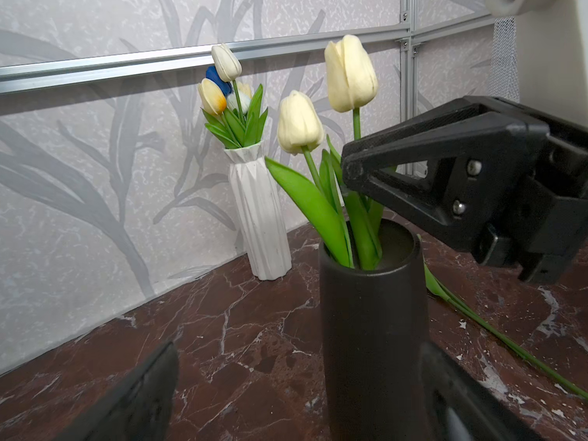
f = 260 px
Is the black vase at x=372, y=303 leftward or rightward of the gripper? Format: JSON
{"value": "right"}
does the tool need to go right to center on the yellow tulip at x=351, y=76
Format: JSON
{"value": true}
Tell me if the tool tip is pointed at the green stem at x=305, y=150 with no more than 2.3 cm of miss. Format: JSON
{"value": false}
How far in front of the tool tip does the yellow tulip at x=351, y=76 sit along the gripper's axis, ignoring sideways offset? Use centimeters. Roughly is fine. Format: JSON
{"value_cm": 13}
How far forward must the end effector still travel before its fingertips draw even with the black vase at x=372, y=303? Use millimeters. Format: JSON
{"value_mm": 55}
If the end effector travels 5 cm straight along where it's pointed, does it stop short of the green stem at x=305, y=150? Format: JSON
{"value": true}
